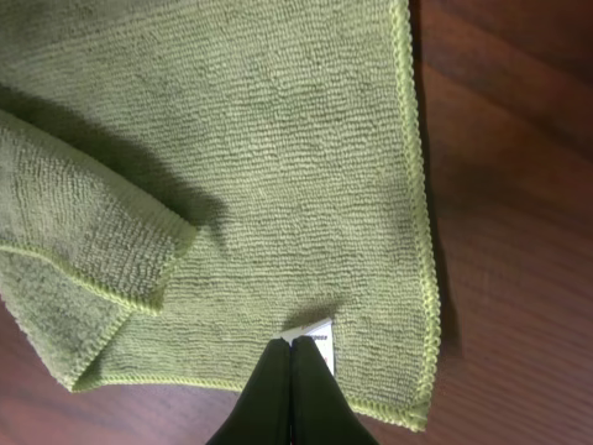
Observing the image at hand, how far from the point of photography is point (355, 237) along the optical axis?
0.433 ft

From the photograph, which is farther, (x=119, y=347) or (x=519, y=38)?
(x=119, y=347)

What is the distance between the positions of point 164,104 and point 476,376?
0.141 meters

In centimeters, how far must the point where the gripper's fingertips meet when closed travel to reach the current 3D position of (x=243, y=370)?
7.2

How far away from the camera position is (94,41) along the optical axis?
13.0 cm

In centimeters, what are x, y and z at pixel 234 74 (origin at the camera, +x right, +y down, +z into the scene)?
(-1.9, -4.6, 12.3)

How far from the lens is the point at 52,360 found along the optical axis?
0.167m

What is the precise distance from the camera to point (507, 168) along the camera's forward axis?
0.373 ft

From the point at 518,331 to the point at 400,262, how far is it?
4.4cm

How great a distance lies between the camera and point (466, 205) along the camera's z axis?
12.0 cm

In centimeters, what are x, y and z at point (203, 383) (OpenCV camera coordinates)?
(-4.0, 6.8, 16.9)

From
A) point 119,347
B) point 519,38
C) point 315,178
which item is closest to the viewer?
point 519,38

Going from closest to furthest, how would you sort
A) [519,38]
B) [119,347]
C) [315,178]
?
[519,38]
[315,178]
[119,347]

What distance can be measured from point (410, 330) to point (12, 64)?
0.170m

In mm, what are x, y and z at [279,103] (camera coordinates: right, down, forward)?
(-5, -37, 123)

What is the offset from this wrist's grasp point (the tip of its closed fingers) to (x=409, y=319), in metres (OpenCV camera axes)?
(0.041, -0.002, 0.040)

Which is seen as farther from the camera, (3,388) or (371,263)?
(3,388)

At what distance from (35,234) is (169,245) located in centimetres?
5.4

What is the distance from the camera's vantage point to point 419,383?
0.139 meters

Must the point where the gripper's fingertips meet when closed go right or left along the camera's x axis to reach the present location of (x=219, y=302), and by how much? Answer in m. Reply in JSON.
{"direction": "left", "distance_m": 0.027}

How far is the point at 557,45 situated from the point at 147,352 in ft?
0.589

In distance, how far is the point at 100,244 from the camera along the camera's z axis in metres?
0.132

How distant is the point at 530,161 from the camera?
0.111 m

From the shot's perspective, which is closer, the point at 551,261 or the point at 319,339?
the point at 551,261

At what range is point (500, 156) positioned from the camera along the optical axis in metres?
0.113

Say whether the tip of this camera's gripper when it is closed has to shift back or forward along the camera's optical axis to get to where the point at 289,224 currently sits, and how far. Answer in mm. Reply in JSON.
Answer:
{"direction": "forward", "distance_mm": 41}
